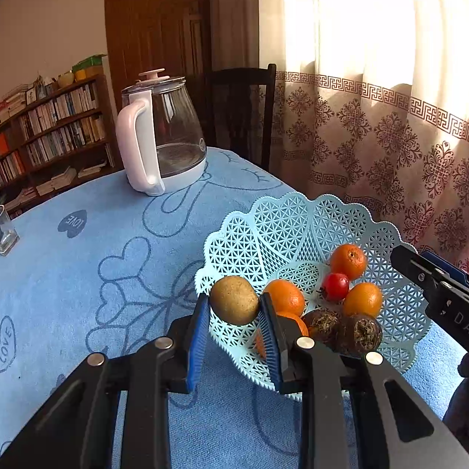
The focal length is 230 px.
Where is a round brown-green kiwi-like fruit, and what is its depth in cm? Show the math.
Position in the image: (233, 298)
Edges: (220, 279), (248, 323)
Size in pixels = √((248 − 220)² + (323 − 279)²) = 52 px
Physical size ≈ 2.6 cm
Depth = focal length × physical size / size in pixels = 230 × 2.6 / 52 = 11.5 cm
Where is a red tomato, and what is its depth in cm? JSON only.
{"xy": [334, 286], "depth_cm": 19.6}
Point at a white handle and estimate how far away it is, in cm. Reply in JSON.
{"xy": [136, 138], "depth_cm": 25.6}
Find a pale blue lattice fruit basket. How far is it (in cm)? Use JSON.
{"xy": [287, 238], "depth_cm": 25.8}
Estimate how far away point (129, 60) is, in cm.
122.0
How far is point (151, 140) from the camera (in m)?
0.299
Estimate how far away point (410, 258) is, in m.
0.128
